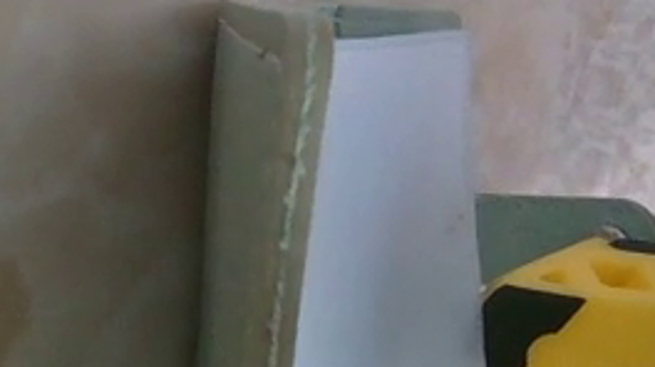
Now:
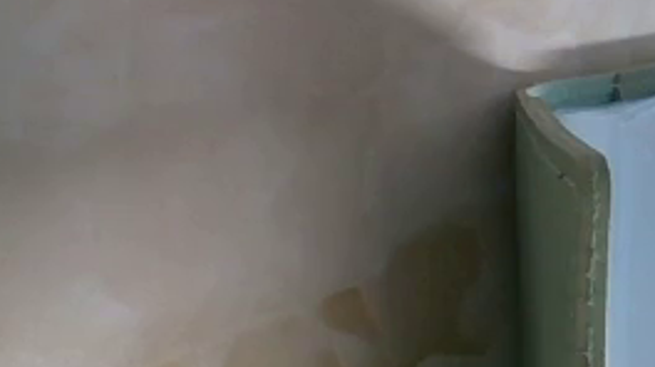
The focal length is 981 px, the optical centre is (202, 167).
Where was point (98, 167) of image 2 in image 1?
out of view
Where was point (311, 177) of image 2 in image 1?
out of view
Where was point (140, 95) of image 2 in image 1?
out of view
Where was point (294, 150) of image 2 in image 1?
out of view
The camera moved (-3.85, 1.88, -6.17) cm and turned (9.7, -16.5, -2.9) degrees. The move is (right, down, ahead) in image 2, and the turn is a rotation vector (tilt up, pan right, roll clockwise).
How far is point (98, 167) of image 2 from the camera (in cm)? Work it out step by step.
Match in image 1: out of view, so can't triangulate
Depth ≈ 12.3 cm
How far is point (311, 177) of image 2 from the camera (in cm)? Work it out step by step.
Match in image 1: out of view, so can't triangulate
Depth ≈ 14.7 cm
